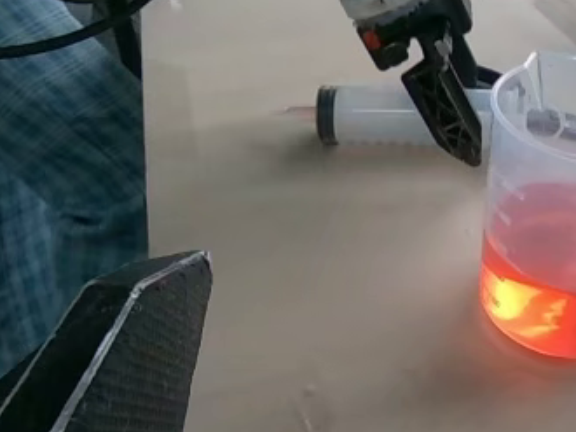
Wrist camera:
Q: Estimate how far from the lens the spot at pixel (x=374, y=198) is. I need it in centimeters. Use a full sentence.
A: Looking through the camera, the spot at pixel (x=374, y=198) is about 36.1 cm away.
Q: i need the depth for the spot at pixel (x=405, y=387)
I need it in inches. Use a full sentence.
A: From where the picture was taken, the spot at pixel (x=405, y=387) is about 10.5 in away.
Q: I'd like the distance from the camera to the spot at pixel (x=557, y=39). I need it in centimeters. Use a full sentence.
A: Along the camera's viewing axis, the spot at pixel (x=557, y=39) is 53.4 cm out.
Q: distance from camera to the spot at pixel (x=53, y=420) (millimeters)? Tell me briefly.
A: The depth of the spot at pixel (x=53, y=420) is 62 mm.
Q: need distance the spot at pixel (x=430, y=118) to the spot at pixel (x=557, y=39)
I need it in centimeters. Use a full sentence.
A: The direct distance between the spot at pixel (x=430, y=118) and the spot at pixel (x=557, y=39) works out to 22.0 cm.
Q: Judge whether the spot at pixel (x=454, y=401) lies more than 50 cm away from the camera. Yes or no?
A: no
